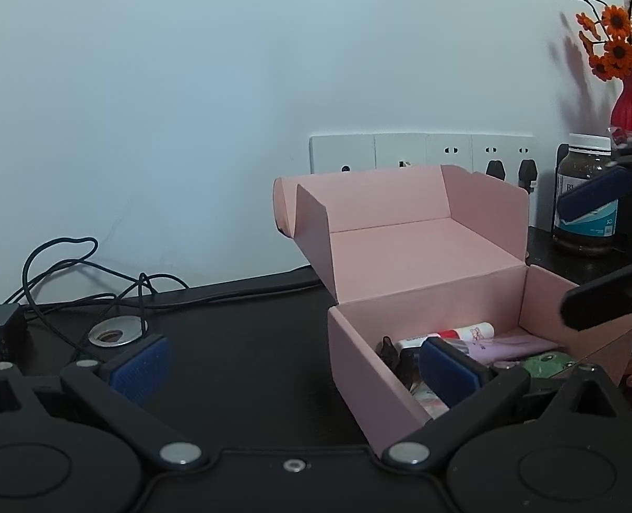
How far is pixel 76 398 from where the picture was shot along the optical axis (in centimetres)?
7.3

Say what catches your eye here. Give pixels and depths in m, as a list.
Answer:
- open pink cardboard box (425,283): 0.264 m

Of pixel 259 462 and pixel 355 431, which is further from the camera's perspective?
pixel 355 431

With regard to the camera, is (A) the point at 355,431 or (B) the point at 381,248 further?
(B) the point at 381,248

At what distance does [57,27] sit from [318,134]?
0.35 metres

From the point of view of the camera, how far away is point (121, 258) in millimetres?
414

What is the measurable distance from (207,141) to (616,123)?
740 millimetres

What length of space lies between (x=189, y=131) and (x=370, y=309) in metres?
0.30

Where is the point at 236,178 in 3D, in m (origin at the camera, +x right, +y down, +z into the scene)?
(-0.092, -0.091, 0.441)

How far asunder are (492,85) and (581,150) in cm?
18.5

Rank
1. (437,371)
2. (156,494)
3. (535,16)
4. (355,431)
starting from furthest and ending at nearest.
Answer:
(535,16)
(355,431)
(437,371)
(156,494)

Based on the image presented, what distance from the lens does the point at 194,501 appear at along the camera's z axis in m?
0.05

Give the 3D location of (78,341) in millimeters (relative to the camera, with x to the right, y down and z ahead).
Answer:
(-214, 79, 301)

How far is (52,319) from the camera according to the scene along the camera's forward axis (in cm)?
34.1

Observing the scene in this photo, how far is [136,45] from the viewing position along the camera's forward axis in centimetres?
35.8

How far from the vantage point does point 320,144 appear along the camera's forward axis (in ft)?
1.51

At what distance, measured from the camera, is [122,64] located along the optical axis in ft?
1.18

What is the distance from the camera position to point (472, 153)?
54.3 centimetres
